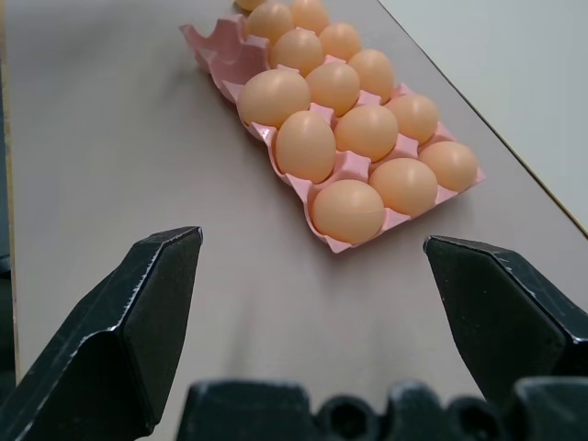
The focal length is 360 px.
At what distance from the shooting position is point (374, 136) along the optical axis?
234 mm

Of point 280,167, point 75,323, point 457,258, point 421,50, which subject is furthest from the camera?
point 421,50

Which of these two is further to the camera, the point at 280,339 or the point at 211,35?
the point at 211,35

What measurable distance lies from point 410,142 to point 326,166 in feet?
0.23

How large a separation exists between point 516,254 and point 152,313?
0.236ft

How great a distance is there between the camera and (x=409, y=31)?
39.7cm

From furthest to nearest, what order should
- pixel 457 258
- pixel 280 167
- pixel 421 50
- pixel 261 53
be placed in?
pixel 421 50 > pixel 261 53 > pixel 280 167 > pixel 457 258

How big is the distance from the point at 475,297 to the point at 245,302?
14.0 cm

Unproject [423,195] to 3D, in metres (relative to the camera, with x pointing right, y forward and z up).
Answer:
(0.080, 0.220, 0.015)

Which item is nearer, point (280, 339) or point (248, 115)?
point (280, 339)

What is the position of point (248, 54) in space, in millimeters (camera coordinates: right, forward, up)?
(-33, 283, 129)

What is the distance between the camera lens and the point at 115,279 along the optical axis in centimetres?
6.5

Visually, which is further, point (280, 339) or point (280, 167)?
point (280, 167)

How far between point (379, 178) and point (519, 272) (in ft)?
0.54

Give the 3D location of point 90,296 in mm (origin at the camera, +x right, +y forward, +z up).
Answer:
(-35, 63, -13)

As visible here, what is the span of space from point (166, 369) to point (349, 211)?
0.15 m

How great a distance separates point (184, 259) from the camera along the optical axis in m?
0.09

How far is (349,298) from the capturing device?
21.2 centimetres

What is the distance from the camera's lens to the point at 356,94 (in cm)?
25.9

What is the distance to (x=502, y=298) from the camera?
70 millimetres

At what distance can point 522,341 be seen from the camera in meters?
0.07

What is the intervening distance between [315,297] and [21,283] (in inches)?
6.20

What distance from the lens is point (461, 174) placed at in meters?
0.24
